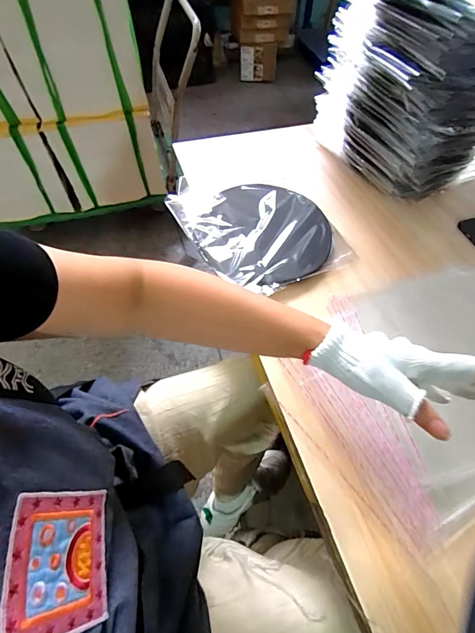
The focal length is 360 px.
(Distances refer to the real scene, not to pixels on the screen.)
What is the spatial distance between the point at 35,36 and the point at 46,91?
6.26 inches

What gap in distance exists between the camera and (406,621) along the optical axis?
0.39m

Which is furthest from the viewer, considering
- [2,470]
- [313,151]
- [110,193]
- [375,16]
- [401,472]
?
[110,193]

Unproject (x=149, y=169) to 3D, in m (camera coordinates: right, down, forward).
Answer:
(-0.366, -0.621, 1.501)

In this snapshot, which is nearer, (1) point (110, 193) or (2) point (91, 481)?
(2) point (91, 481)

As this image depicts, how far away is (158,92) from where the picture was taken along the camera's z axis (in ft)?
5.16

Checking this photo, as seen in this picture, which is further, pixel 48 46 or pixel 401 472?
pixel 48 46

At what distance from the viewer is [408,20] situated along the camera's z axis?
1.598ft

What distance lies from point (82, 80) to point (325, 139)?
36.72 inches

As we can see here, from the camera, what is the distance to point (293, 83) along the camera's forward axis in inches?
93.92

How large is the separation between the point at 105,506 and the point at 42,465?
0.07m

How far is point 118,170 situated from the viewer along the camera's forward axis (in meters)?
1.49

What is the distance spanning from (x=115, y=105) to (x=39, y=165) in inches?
14.54

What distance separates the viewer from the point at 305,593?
47.0 centimetres

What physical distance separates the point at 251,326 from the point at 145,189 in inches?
55.18

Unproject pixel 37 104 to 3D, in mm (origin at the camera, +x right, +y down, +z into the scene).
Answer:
(-668, -719, 1214)

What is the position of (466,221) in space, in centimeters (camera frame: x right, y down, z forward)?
(45.9, -19.0, 68.0)

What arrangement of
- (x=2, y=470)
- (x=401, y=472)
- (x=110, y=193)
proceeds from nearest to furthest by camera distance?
1. (x=2, y=470)
2. (x=401, y=472)
3. (x=110, y=193)

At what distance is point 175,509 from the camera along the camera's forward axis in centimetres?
44.6

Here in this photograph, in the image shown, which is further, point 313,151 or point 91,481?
point 313,151

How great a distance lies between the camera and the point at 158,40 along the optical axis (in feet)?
5.31

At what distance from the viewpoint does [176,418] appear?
0.56 meters

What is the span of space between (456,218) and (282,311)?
0.55 m
